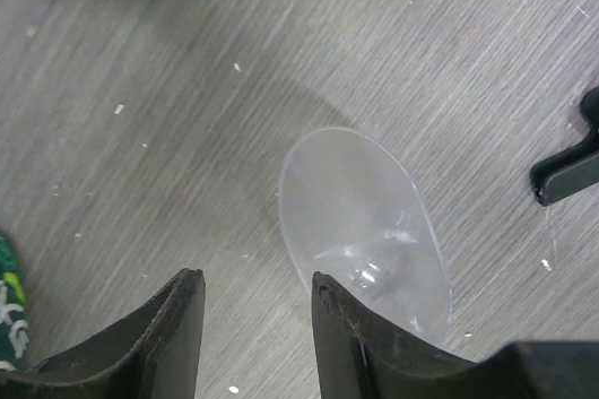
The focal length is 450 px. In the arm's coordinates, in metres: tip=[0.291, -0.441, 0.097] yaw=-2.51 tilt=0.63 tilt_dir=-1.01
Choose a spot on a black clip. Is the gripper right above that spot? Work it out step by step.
Black clip: pixel (598, 158)
Going straight down, the gripper lands at: (250, 224)
Error right in the image ≈ 0.168 m
Error up in the image ≈ 0.035 m
Image right, in the arm's axes = (cos(yaw), sin(yaw)) = (cos(-2.51), sin(-2.51)) = (-0.807, -0.590)
Image up, in the arm's axes = (-sin(yaw), cos(yaw)) = (0.590, -0.807)
Move = error right × image right + error up × image up = 0.168 × (-0.807, -0.590) + 0.035 × (0.590, -0.807) = (-0.115, -0.127) m
Goal = tip + move = (0.291, -0.441) + (-0.115, -0.127) = (0.176, -0.568) m
Length of the move = √((-0.115)² + (-0.127)²) = 0.171 m
Lined up (within 0.02 m)? 0.171 ≥ 0.02, so no
